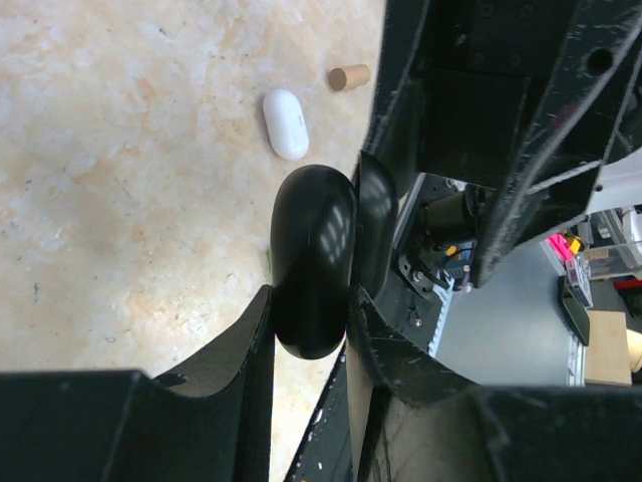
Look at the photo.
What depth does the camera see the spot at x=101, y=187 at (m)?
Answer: ~0.287 meters
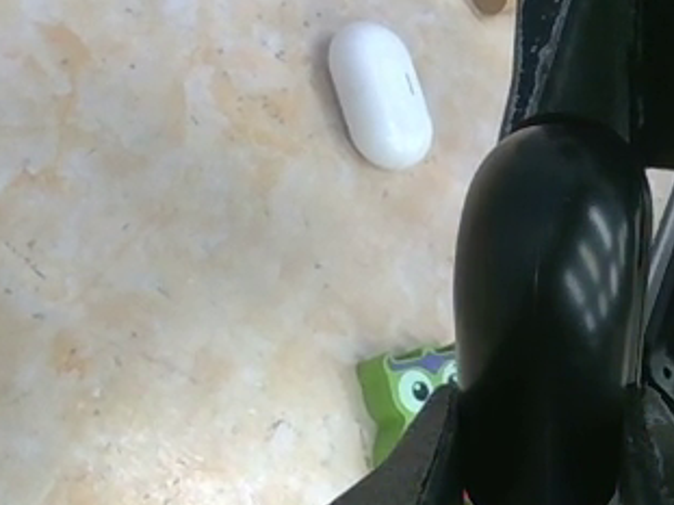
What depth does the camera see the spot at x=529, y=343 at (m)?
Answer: ~0.112 meters
